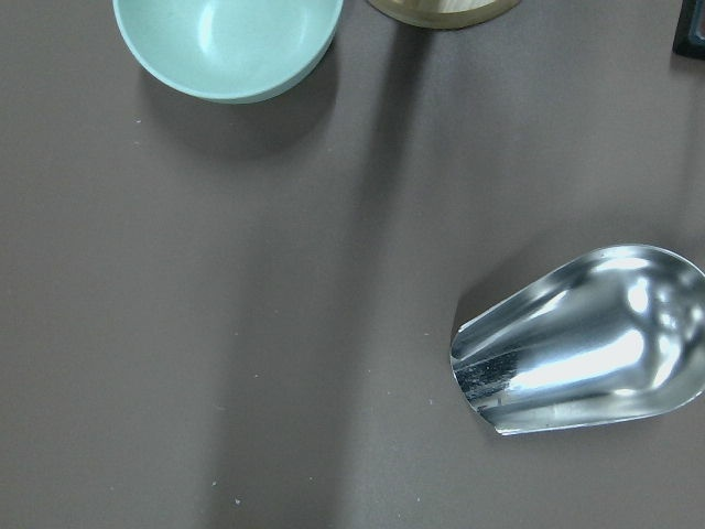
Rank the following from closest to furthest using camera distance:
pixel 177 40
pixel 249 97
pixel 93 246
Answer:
1. pixel 249 97
2. pixel 177 40
3. pixel 93 246

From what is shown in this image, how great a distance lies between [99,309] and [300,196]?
0.512 ft

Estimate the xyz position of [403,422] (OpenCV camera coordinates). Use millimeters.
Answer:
(32, 103, 329)

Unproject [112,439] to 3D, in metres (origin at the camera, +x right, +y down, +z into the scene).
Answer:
(-0.162, 0.118, 0.342)

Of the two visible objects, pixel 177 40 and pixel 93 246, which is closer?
pixel 177 40

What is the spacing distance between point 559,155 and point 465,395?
16.4 cm

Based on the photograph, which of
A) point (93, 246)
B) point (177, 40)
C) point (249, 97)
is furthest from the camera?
point (93, 246)

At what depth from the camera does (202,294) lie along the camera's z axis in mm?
340

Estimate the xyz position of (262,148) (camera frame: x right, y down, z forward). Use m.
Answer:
(-0.061, -0.077, 0.340)

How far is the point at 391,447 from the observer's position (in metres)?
0.329

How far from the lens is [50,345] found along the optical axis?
347mm

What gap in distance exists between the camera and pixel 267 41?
33.6 centimetres

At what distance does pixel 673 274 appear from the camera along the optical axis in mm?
287

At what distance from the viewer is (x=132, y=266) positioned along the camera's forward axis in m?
0.344

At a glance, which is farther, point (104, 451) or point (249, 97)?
point (104, 451)

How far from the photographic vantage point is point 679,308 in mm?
290

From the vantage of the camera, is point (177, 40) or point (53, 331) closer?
point (177, 40)

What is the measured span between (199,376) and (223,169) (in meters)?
0.139

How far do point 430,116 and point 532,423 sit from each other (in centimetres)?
20.5

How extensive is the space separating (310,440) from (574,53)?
0.303 m

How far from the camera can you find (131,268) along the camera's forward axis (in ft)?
1.129

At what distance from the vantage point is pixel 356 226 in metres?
0.334

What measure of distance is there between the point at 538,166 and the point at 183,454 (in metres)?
0.299
